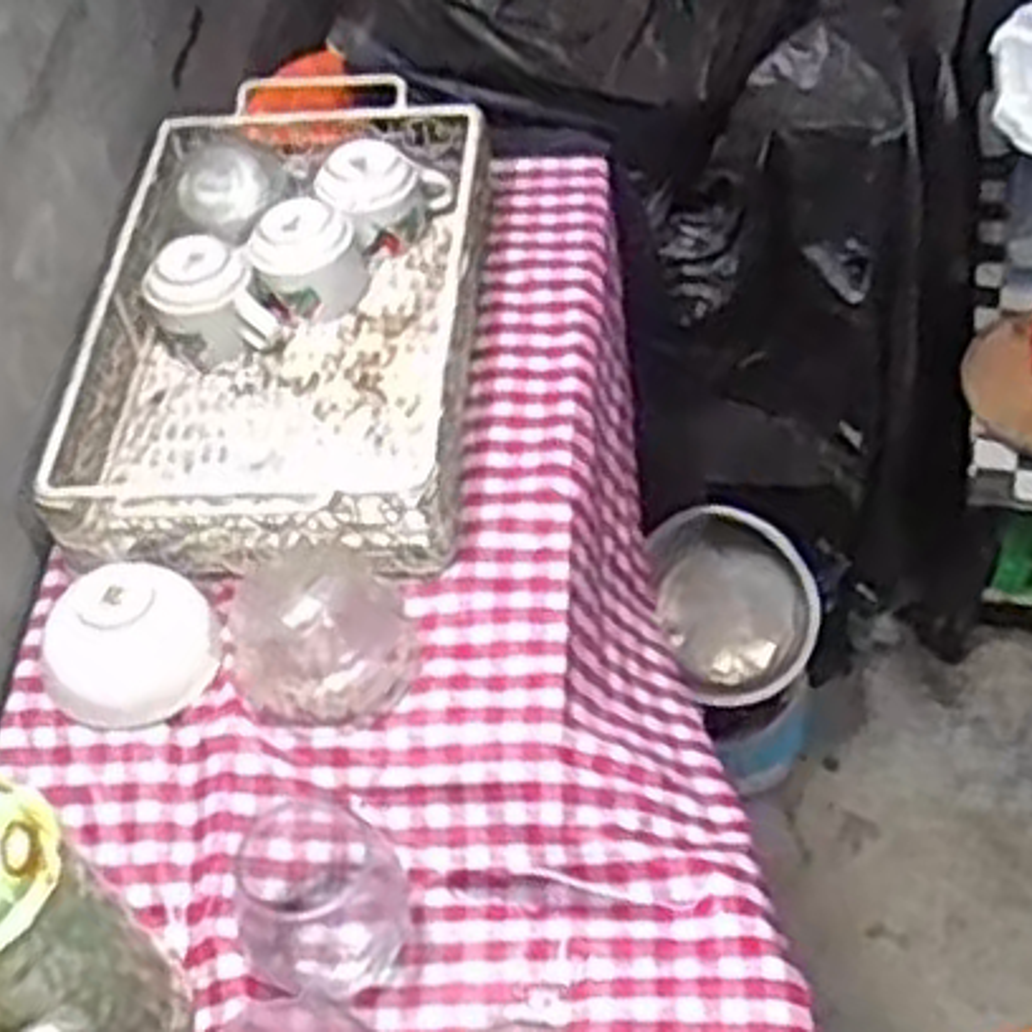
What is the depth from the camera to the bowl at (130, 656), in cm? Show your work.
Edges: (40, 646), (220, 646)
Physical span across the view: about 11.0 cm
Span in the image = 220 - 40 = 180 px
Focal length: about 1520 px
Depth = focal length * physical span / span in the image = 1520 * 11.0 / 180 = 92.9 cm
